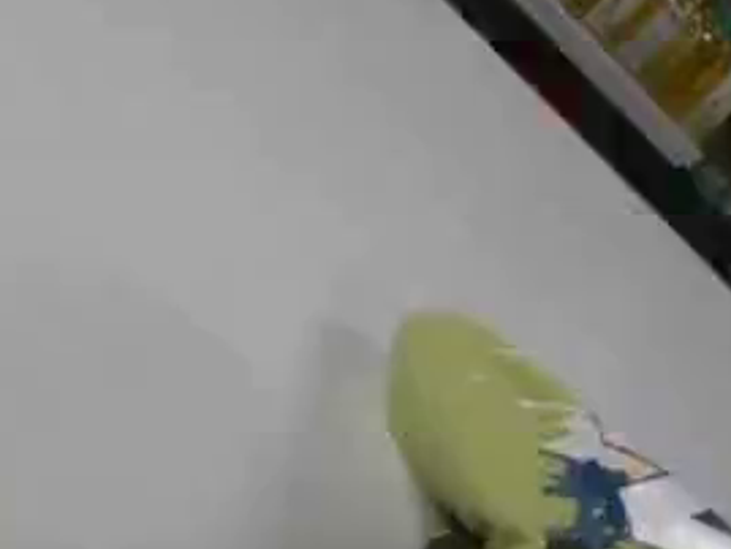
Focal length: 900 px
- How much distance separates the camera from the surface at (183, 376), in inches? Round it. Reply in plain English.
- Along the camera's viewing axis, the surface at (183, 376) is 8 inches out.
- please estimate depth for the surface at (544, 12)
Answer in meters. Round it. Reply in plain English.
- Relative to the camera, the surface at (544, 12) sits at a depth of 1.24 meters.
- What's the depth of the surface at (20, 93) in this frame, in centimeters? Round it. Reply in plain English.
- Relative to the camera, the surface at (20, 93) sits at a depth of 23 centimeters.
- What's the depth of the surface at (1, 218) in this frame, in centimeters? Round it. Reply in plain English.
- The camera sees the surface at (1, 218) at a depth of 20 centimeters.
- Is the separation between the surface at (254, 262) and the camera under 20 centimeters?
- No.
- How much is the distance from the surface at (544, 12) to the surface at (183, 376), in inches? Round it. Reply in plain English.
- A string stretched from the surface at (544, 12) to the surface at (183, 376) would measure 45 inches.
